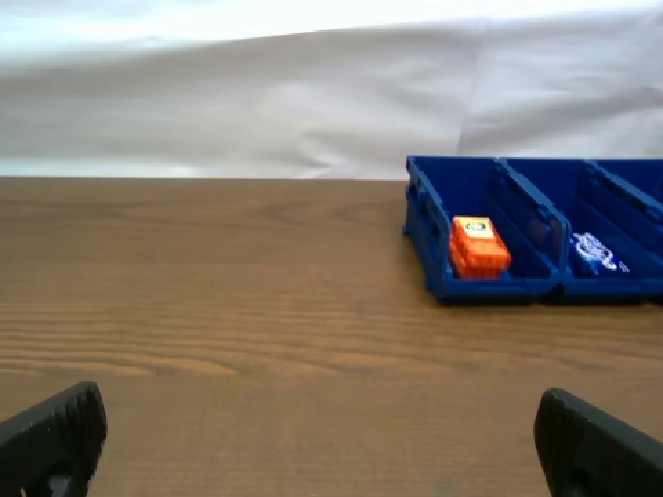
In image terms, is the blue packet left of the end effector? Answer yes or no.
No

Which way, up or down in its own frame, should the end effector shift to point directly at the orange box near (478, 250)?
Down

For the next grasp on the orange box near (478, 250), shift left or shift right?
Right

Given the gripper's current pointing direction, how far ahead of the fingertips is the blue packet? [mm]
289 millimeters

